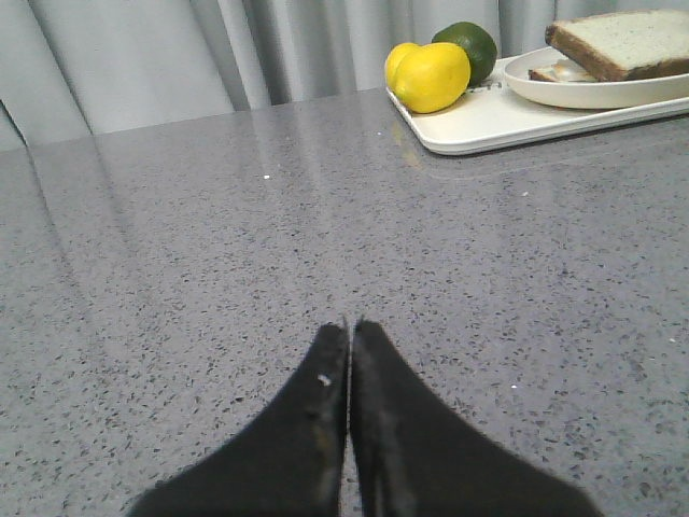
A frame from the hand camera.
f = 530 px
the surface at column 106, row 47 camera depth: 25.8 in
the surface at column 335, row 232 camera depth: 13.0 in
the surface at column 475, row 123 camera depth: 18.6 in
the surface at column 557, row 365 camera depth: 7.9 in
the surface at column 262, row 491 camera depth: 2.4 in
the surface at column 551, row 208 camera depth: 12.0 in
